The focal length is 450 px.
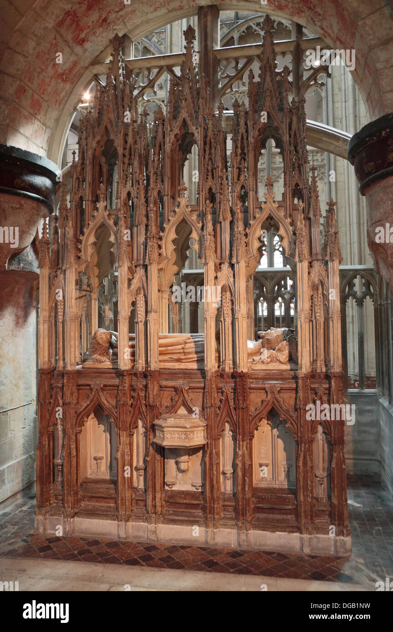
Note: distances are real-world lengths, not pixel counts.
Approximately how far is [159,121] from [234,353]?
12.2 feet

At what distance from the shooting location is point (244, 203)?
7.47 meters

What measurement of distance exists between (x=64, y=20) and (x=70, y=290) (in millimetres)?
4667

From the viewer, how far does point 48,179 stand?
25.5 feet

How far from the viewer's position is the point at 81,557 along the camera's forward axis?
5895mm

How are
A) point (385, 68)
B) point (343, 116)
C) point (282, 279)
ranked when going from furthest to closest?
point (343, 116) > point (282, 279) > point (385, 68)

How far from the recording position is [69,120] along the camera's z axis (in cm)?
872

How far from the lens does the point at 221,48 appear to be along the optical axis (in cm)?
848

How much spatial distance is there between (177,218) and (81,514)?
15.1ft

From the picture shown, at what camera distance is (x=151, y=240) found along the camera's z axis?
6602 mm

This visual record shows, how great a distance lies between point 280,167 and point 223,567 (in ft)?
47.9

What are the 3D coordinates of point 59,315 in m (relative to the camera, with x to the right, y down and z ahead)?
(-2.09, 0.00, 6.89)

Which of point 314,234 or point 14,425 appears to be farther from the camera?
point 14,425

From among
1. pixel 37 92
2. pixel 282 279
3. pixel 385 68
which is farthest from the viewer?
pixel 282 279

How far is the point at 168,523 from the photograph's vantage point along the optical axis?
6422mm

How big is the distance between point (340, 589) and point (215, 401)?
8.61 feet

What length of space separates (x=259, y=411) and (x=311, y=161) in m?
13.6

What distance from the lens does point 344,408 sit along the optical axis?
19.5ft

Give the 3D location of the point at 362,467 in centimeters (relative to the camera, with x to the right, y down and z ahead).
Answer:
(355, 323, 967)

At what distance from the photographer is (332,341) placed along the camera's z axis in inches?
240

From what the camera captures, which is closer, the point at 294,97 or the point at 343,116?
the point at 294,97

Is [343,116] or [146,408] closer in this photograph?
[146,408]

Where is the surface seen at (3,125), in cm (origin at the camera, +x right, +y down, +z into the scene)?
(-309, -305, 724)
